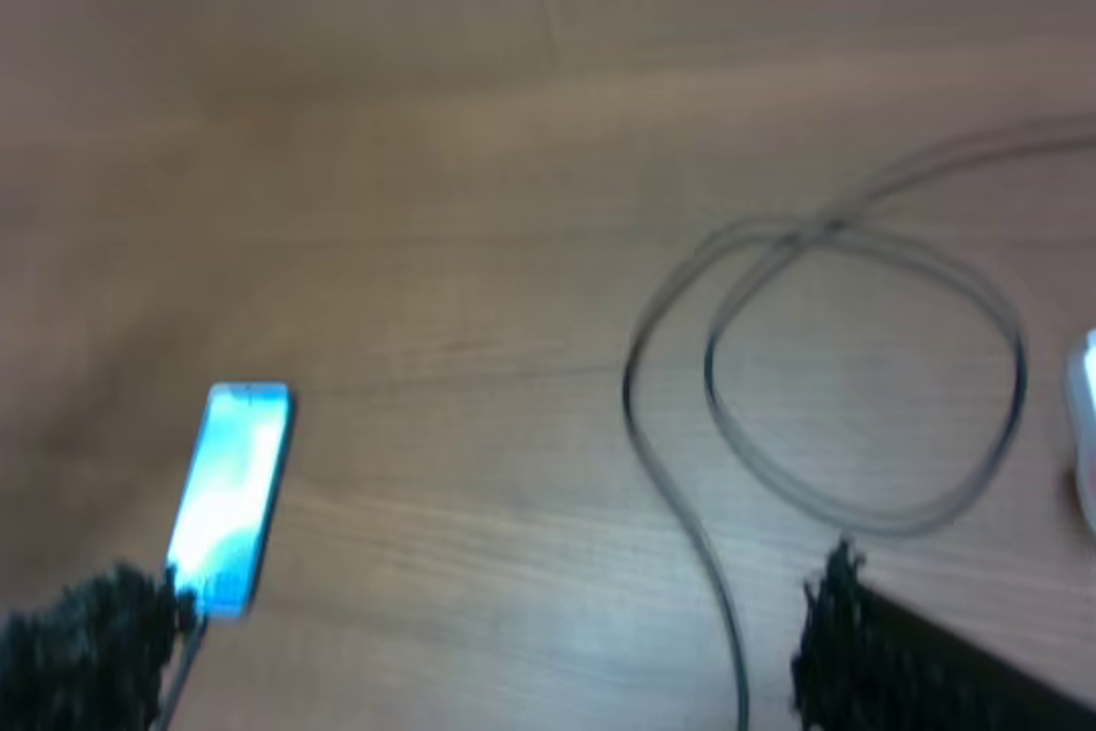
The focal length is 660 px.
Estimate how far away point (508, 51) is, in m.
0.561
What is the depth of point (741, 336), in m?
0.427
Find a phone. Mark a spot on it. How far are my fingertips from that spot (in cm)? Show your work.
Where the fingertips would meet: at (492, 604), depth ≈ 9.5 cm
Phone: at (240, 455), depth ≈ 48.4 cm
Ahead = object depth − fingertip depth = 48.4 − 9.5 = 38.9 cm
Right of the fingertips ≈ -18.6 cm
Down from the fingertips ≈ 3.4 cm
Total distance = √(ahead² + right² + down²) = √(38.9² + (-18.6)² + 3.4²) = 43.3 cm
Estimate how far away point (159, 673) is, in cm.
9.2
